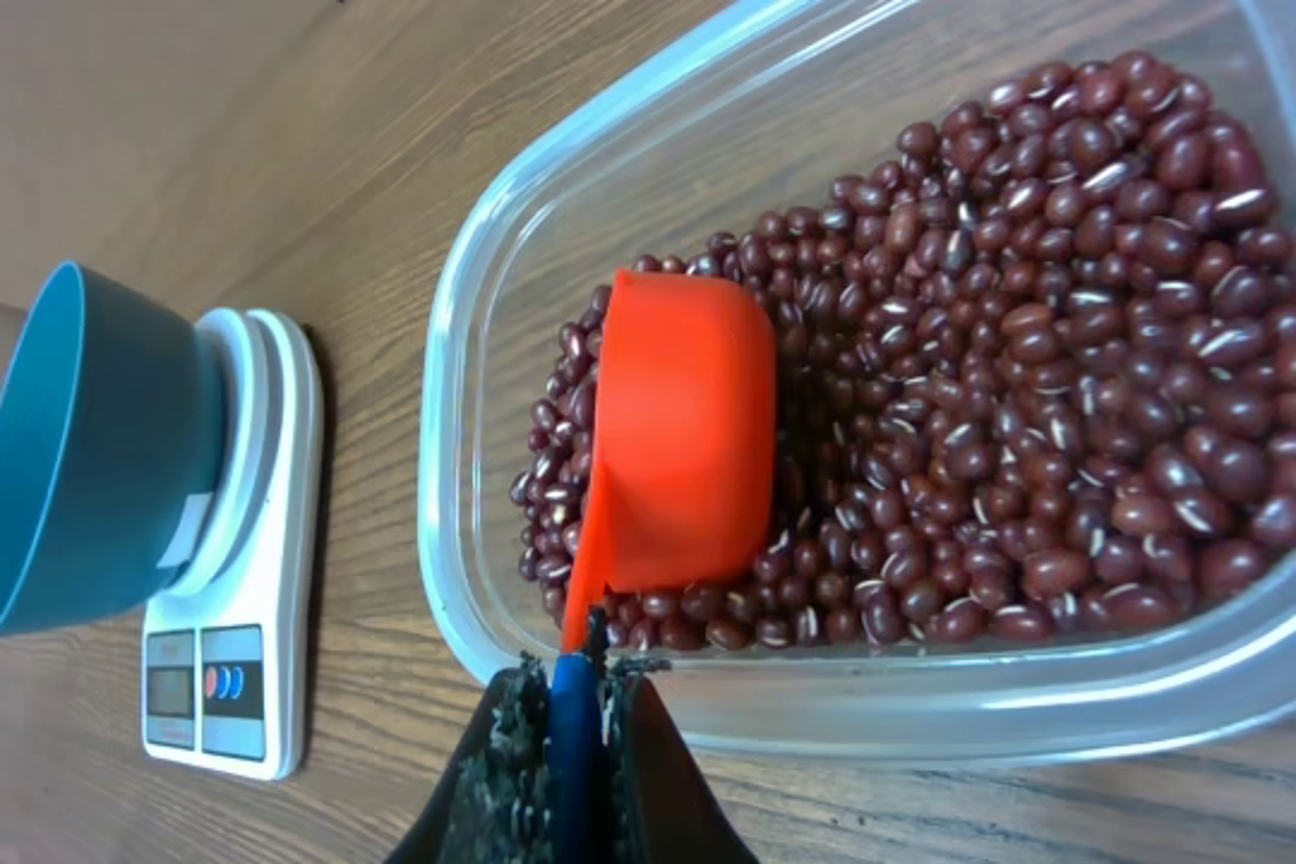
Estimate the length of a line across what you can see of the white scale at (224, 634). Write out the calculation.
Actual size ≈ 20.4 cm
Edge pixels: (218, 769), (245, 314)
Size in pixels = √((245 − 218)² + (769 − 314)²) = 456 px
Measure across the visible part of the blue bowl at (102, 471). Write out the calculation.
Actual size ≈ 14.0 cm
Edge pixels: (64, 625), (142, 296)
Size in pixels = √((142 − 64)² + (625 − 296)²) = 338 px
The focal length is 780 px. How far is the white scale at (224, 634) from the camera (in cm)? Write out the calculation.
Depth = focal length × actual size / size in pixels = 780 × 20.4 / 456 = 34.9 cm
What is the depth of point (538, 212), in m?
0.17
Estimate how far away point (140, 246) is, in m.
0.69
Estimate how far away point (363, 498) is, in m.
0.33
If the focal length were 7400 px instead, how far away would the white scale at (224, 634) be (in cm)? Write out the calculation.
Depth = focal length × actual size / size in pixels = 7400 × 20.4 / 456 = 331.1 cm
